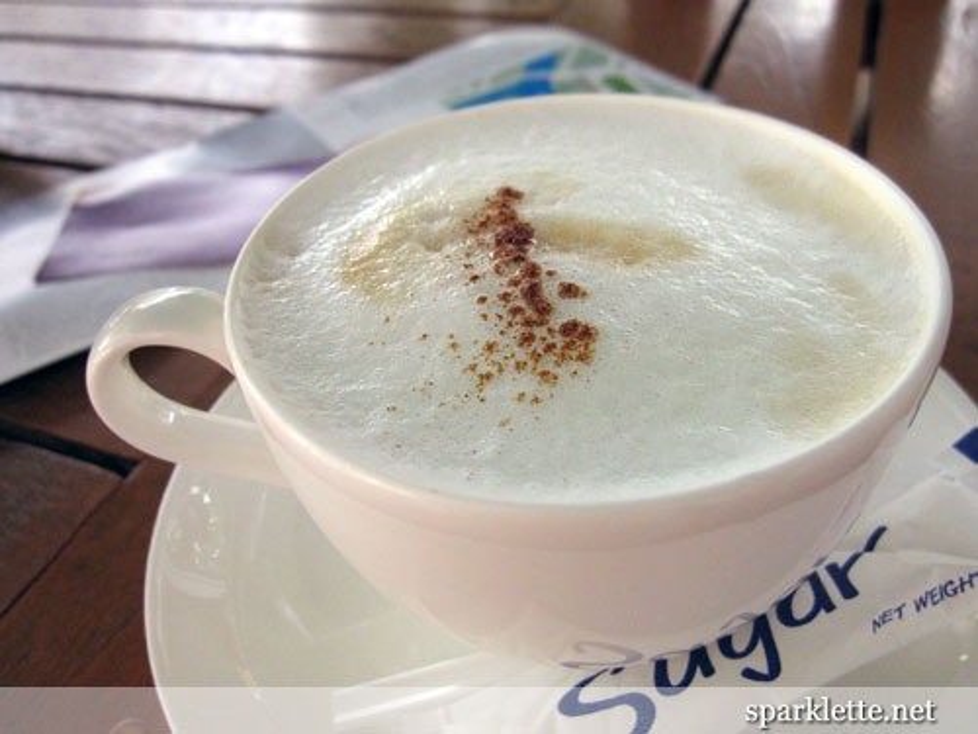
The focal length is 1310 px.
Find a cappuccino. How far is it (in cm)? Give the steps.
Position in the image: (581, 306)
Opposite edges: (241, 318), (933, 282)
Size in pixels = sqrt((933 - 241)^2 + (318 - 282)^2) = 693 px
Real size: about 10.3 cm
Depth = focal length * real size / size in pixels = 1310 * 10.3 / 693 = 19.5 cm
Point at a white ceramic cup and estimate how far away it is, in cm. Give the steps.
Position in the image: (529, 543)
Opposite edges: (100, 413), (863, 502)
Size in pixels = sqrt((863 - 100)^2 + (502 - 413)^2) = 768 px
Real size: about 10.1 cm
Depth = focal length * real size / size in pixels = 1310 * 10.1 / 768 = 17.2 cm
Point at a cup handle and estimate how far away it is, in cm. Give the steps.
Position in the image: (159, 410)
Opposite edges: (122, 308), (243, 478)
Size in pixels = sqrt((243 - 122)^2 + (478 - 308)^2) = 209 px
Real size: about 3.2 cm
Depth = focal length * real size / size in pixels = 1310 * 3.2 / 209 = 20.1 cm
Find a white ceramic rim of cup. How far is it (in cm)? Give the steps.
Position in the image: (677, 500)
Opposite edges: (237, 376), (947, 318)
Size in pixels = sqrt((947 - 237)^2 + (376 - 318)^2) = 712 px
Real size: about 9.1 cm
Depth = focal length * real size / size in pixels = 1310 * 9.1 / 712 = 16.7 cm
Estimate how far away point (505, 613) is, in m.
0.177
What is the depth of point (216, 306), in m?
0.202
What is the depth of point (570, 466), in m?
0.170
